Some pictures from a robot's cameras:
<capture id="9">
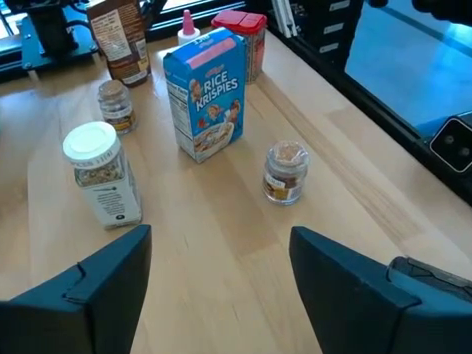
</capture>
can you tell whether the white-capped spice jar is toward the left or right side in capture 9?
Left
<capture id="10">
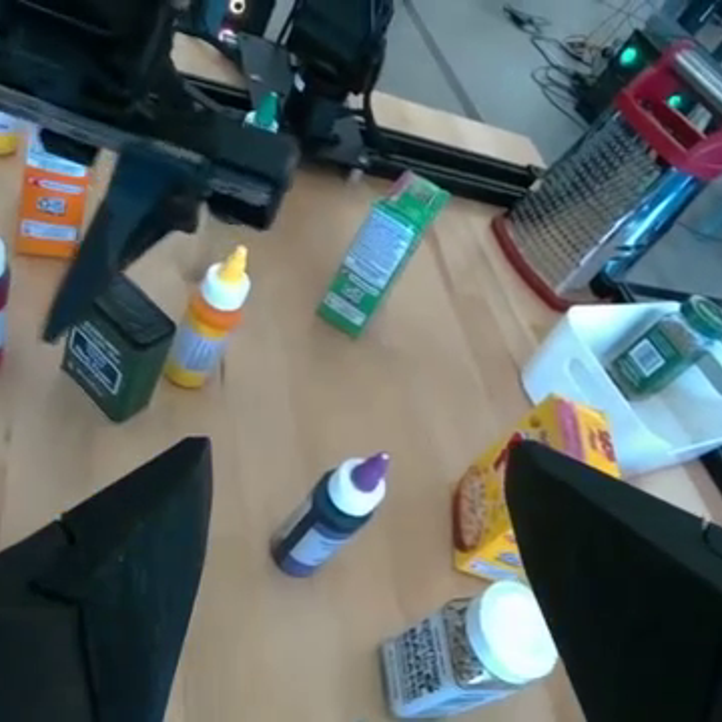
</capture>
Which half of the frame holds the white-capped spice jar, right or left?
Right
